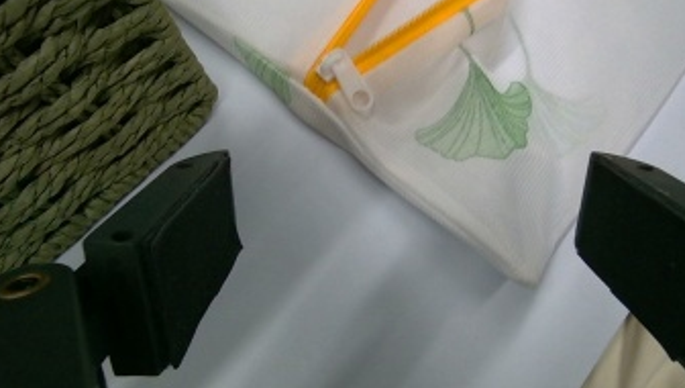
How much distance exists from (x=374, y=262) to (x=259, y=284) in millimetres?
36

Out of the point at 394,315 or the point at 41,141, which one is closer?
the point at 41,141

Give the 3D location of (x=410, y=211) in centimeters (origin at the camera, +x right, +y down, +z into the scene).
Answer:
(2.3, 0.6, 14.6)

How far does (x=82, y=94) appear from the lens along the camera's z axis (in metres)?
0.105

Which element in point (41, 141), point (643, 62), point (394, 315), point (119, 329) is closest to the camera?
point (119, 329)

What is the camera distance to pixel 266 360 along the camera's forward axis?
0.441 ft

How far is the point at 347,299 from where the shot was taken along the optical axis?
0.139m

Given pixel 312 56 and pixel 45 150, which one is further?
pixel 312 56

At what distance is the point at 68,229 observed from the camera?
134 mm

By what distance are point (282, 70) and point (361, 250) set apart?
0.069 m

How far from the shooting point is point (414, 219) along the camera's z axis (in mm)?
145

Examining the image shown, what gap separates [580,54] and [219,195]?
0.472ft

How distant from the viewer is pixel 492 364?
5.24 inches

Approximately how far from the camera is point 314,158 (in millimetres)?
150

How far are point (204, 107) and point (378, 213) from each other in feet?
0.215

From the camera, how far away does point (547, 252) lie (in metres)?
0.141

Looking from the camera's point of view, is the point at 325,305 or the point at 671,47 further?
the point at 671,47

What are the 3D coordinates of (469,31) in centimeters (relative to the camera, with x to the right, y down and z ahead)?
(4.8, -6.2, 16.2)

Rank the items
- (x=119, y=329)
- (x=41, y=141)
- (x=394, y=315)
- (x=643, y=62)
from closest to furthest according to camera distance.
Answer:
(x=119, y=329) → (x=41, y=141) → (x=394, y=315) → (x=643, y=62)

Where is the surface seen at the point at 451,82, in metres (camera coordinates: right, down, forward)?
(0.040, -0.040, 0.157)

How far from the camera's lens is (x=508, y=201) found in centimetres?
14.5

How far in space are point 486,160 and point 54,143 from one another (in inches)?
4.91

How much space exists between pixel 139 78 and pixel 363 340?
96mm
